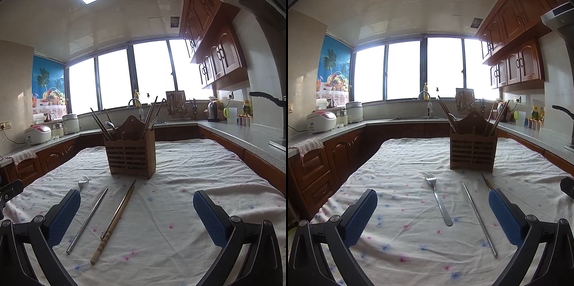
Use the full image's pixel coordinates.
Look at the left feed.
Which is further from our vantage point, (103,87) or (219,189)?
(103,87)

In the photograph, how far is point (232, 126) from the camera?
0.908 meters

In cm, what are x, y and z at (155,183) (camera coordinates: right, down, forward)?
(3.4, 10.5, 34.1)

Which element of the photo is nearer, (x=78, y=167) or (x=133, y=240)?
(x=133, y=240)

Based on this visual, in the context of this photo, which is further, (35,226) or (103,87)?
(103,87)

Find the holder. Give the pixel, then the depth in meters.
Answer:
(131, 157), 0.382 meters

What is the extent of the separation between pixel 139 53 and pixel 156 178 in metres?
2.655

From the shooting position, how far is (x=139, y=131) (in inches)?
16.26

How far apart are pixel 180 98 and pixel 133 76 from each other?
102.2 centimetres

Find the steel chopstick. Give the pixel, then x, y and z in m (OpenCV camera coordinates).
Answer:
(87, 221), at (-0.107, 0.151, 0.214)

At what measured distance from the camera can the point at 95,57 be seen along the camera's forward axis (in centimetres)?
233.4

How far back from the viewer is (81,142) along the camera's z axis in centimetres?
170.4

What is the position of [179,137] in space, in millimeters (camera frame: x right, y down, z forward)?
(401, -61, 1440)

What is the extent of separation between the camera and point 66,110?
252.7 centimetres

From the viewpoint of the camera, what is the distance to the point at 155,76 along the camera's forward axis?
232.9 centimetres

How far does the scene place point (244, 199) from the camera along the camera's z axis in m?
0.204

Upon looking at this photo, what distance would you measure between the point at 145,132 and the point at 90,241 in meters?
0.282

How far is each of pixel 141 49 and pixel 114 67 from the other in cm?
66.3

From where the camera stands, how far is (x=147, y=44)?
218.2 cm
